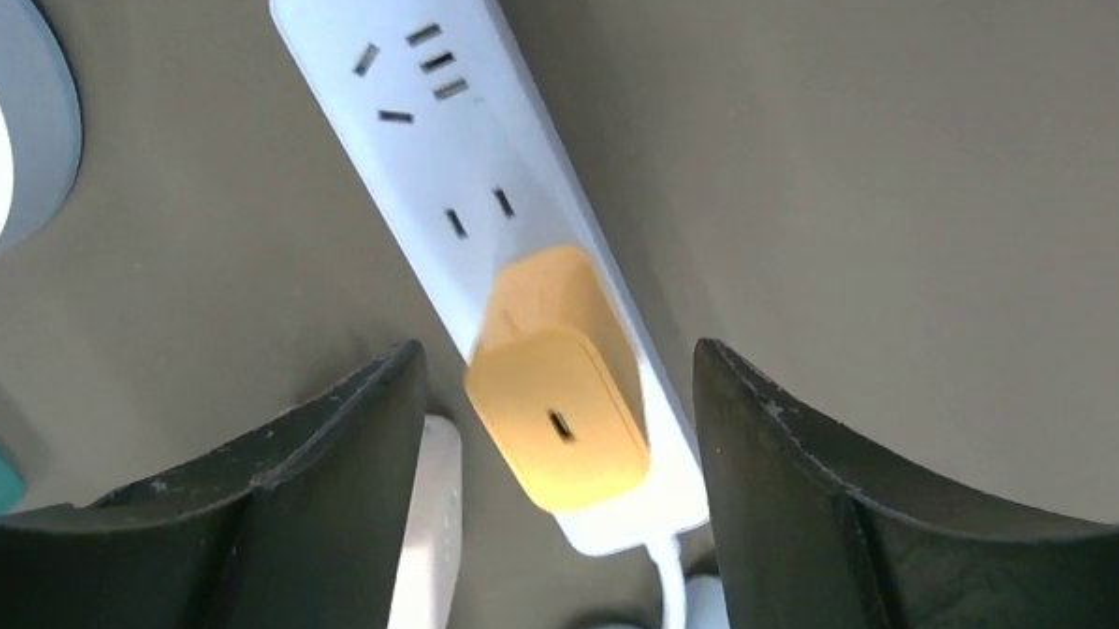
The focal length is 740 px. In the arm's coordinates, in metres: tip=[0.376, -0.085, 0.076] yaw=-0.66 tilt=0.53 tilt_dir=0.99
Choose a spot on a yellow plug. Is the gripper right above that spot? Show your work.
Yellow plug: pixel (554, 388)
Going straight down, the gripper lands at: (557, 352)
Offset right in the image ≈ 0.000 m
Offset up in the image ≈ -0.003 m
Image right, in the arm's axes = (cos(yaw), sin(yaw)) = (cos(-0.66), sin(-0.66)) = (0.790, -0.613)
Image up, in the arm's axes = (-sin(yaw), cos(yaw)) = (0.613, 0.790)
Move = offset right * image right + offset up * image up = 0.000 * (0.790, -0.613) + (-0.003) * (0.613, 0.790) = (-0.002, -0.002) m
Target = tip + move = (0.376, -0.085) + (-0.002, -0.002) = (0.374, -0.087) m
Length of the move = sqrt((-0.002)^2 + (-0.002)^2) = 0.003 m
Lined up (within 0.02 m)? 0.003 < 0.02, so yes
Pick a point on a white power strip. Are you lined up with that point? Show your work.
White power strip: pixel (427, 145)
Going straight down, the gripper lands at: (557, 352)
Offset right in the image ≈ -0.032 m
Offset up in the image ≈ 0.036 m
Image right, in the arm's axes = (cos(yaw), sin(yaw)) = (cos(-0.66), sin(-0.66)) = (0.790, -0.613)
Image up, in the arm's axes = (-sin(yaw), cos(yaw)) = (0.613, 0.790)
Move = offset right * image right + offset up * image up = -0.032 * (0.790, -0.613) + 0.036 * (0.613, 0.790) = (-0.003, 0.048) m
Target = tip + move = (0.376, -0.085) + (-0.003, 0.048) = (0.373, -0.037) m
Length of the move = sqrt((-0.003)^2 + 0.048^2) = 0.048 m
Lined up (within 0.02 m)? 0.048 >= 0.02, so no
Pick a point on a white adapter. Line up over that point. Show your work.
White adapter: pixel (423, 545)
Going straight down, the gripper lands at: (557, 352)
Offset right in the image ≈ -0.033 m
Offset up in the image ≈ -0.060 m
Image right, in the arm's axes = (cos(yaw), sin(yaw)) = (cos(-0.66), sin(-0.66)) = (0.790, -0.613)
Image up, in the arm's axes = (-sin(yaw), cos(yaw)) = (0.613, 0.790)
Move = offset right * image right + offset up * image up = -0.033 * (0.790, -0.613) + (-0.060) * (0.613, 0.790) = (-0.063, -0.027) m
Target = tip + move = (0.376, -0.085) + (-0.063, -0.027) = (0.313, -0.112) m
Length of the move = sqrt((-0.063)^2 + (-0.027)^2) = 0.069 m
Lined up before the move (within 0.02 m)? 0.069 >= 0.02, so no
